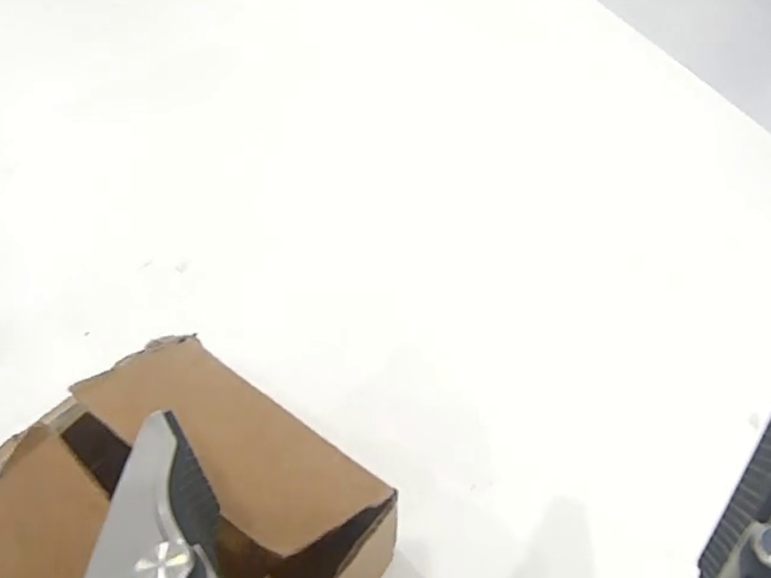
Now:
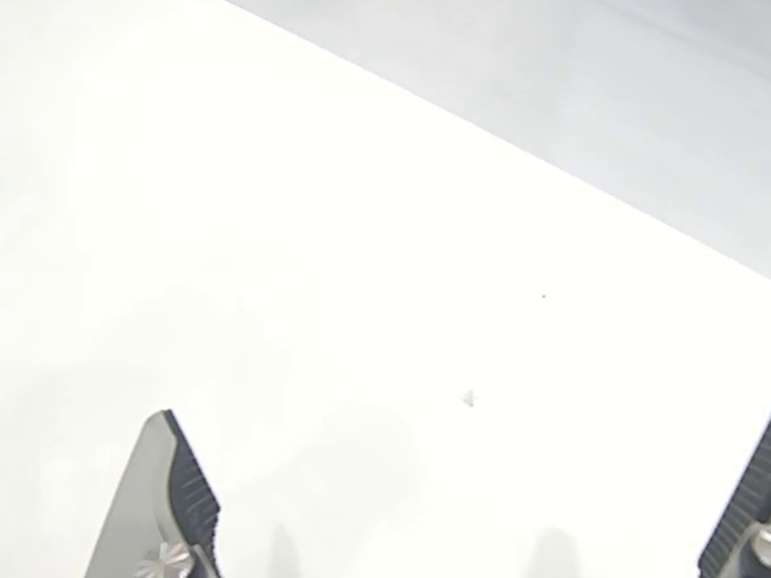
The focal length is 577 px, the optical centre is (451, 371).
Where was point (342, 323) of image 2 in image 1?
[629, 303]
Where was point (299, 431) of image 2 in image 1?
[583, 401]
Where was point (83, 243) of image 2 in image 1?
[378, 158]
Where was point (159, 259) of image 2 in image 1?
[452, 192]
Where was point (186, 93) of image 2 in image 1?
[480, 31]
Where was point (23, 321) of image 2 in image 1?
[318, 222]
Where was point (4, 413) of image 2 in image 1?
[296, 308]
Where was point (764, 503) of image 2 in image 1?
on the gripper
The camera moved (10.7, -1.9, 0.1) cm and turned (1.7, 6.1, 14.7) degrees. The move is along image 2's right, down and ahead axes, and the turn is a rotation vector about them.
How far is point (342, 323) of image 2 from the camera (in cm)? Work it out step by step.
Same point in image 1: (629, 303)
Lens distortion: small
With the camera's turn undone = (629, 303) rotated by (-1.7, -6.1, -14.7) degrees = (544, 288)
Disparity in x = 544 - 342 = 202 px
Pixels from centre = 544 - 451 = 93 px
Depth = (focal length * move right - pixels from centre * move ahead) / disparity = (577 * 10.7 - 93 * 0.1) / 202 = (6173.9 - 9.3) / 202 = 6164.6 / 202 = 30.5 cm
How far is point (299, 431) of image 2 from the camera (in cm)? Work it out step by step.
Same point in image 1: (583, 401)
Lens distortion: small
With the camera's turn undone = (583, 401) rotated by (-1.7, -6.1, -14.7) degrees = (526, 391)
Disparity in x = 526 - 299 = 227 px
Pixels from centre = 526 - 451 = 75 px
Depth = (focal length * move right - pixels from centre * move ahead) / disparity = (577 * 10.7 - 75 * 0.1) / 227 = (6173.9 - 7.5) / 227 = 6166.4 / 227 = 27.2 cm
